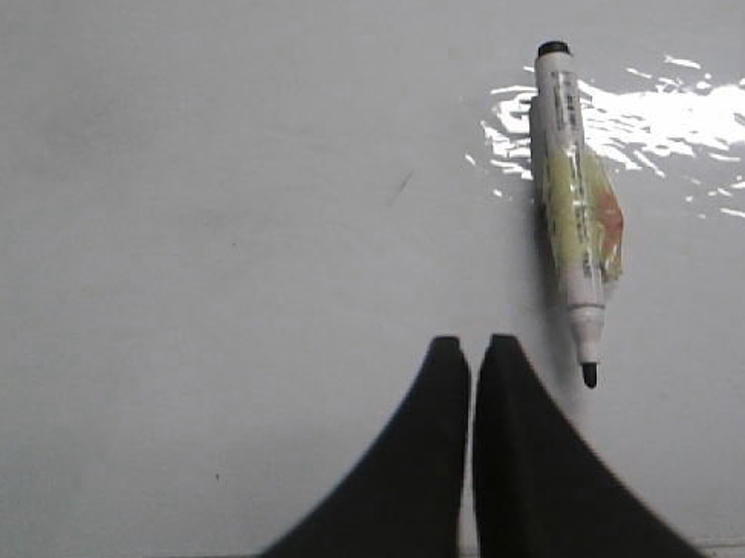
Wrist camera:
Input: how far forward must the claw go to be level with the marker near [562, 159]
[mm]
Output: Along where the gripper points, the separation between its tips and the marker near [562, 159] is 160 mm.
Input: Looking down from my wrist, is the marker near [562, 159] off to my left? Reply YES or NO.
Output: NO
